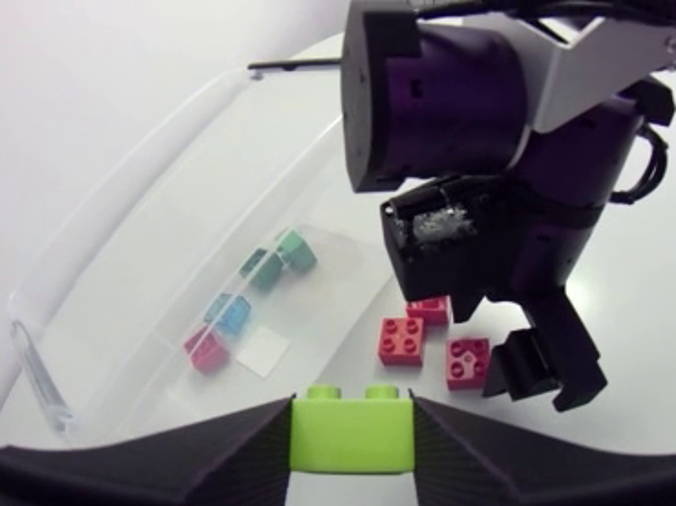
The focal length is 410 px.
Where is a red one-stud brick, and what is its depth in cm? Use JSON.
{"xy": [401, 329], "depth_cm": 31.0}
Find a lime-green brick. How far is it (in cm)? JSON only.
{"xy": [349, 432], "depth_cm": 10.2}
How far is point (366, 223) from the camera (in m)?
0.411
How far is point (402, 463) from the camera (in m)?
0.099
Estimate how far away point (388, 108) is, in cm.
11.0
